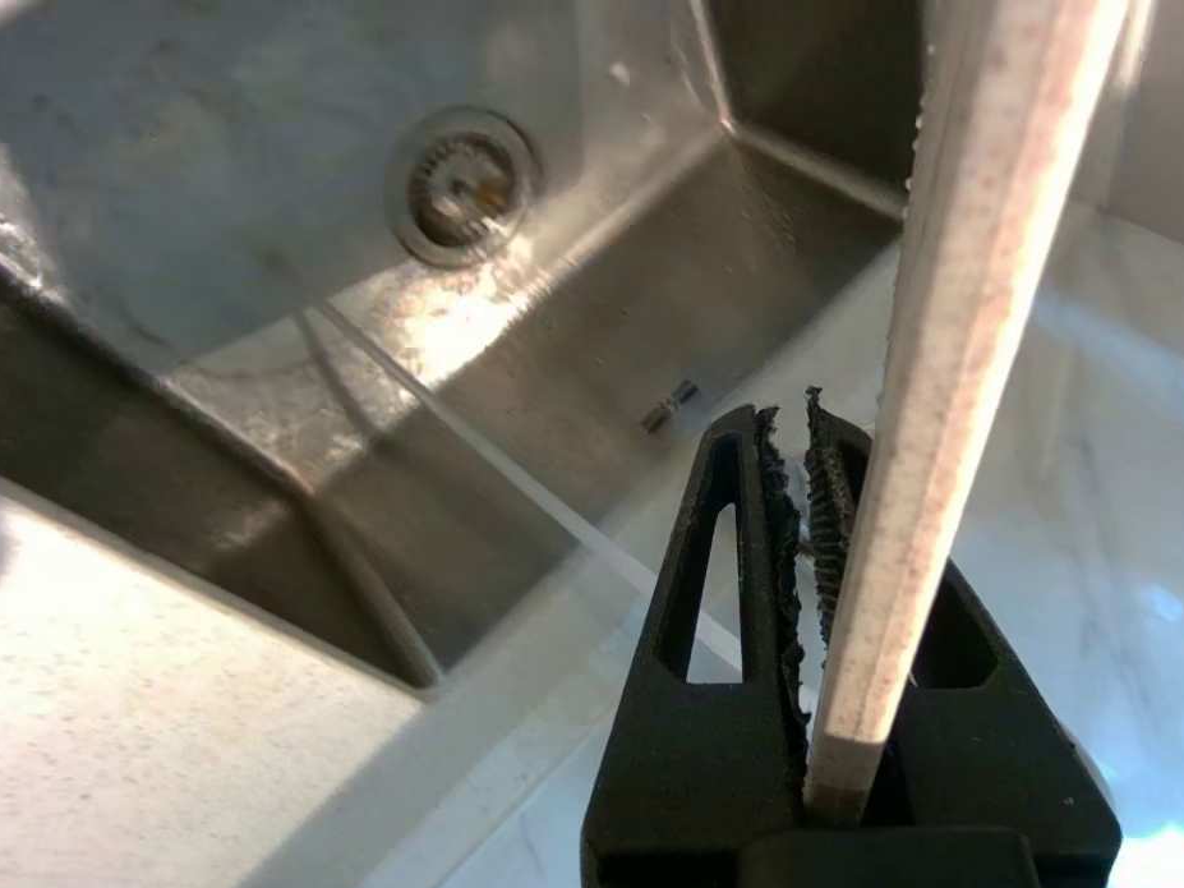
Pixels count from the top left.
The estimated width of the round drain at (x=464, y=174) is 4 inches.
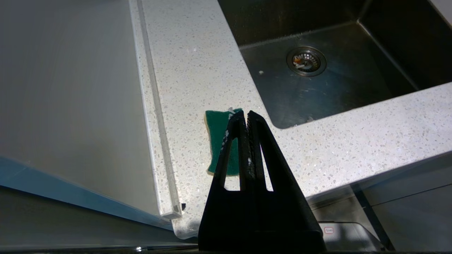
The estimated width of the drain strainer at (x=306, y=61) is 5 inches.
